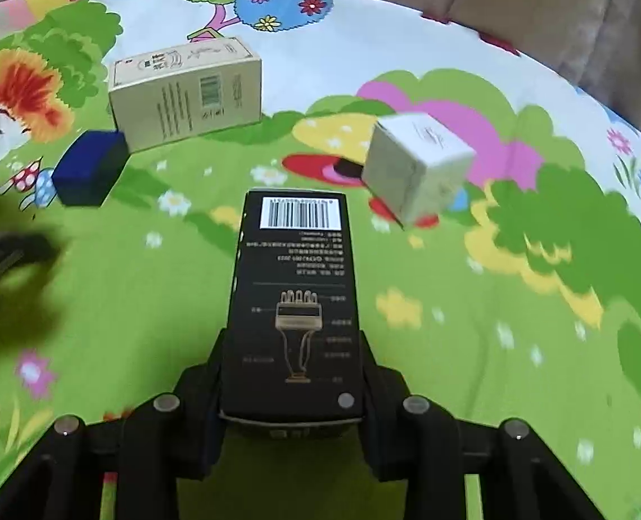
i need the depth for point [195, 118]
A rough figure will do. -> 196 mm.
Where along the depth axis is point [337, 48], counting from the camera? A rough figure will do. -> 248 mm or so.
What's the distance to point [420, 416] from the camera position? A rough figure will do. -> Close to 75 mm.
Ranking point [223, 304] and point [470, 40] by distance from the camera, which comes out farther? -> Probably point [470, 40].
Which one's further back, point [428, 443] or point [548, 402]? -> That's point [548, 402].
what is distance between point [420, 416] and point [223, 304]
A rough figure will do. -> About 92 mm apart.
